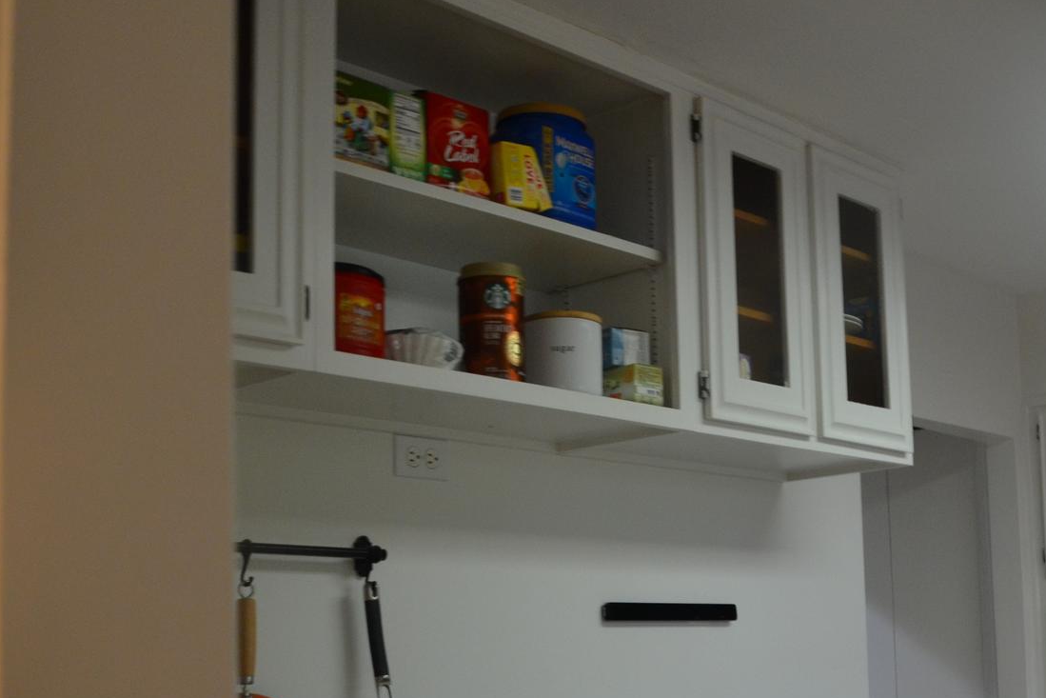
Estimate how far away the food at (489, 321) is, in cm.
230.7
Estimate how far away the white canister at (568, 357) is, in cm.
244.3
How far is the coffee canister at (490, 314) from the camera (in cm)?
230.7
